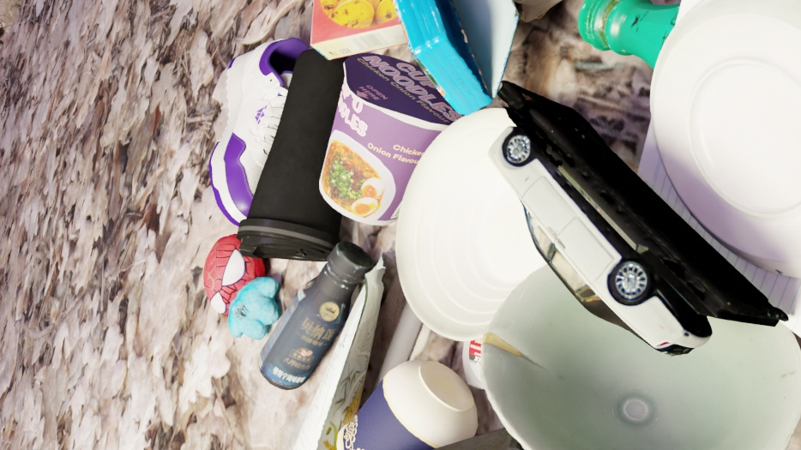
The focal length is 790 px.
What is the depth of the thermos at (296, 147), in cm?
81.6
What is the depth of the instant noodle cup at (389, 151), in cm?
70.4
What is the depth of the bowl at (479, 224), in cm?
60.3
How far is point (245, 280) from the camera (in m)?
0.87
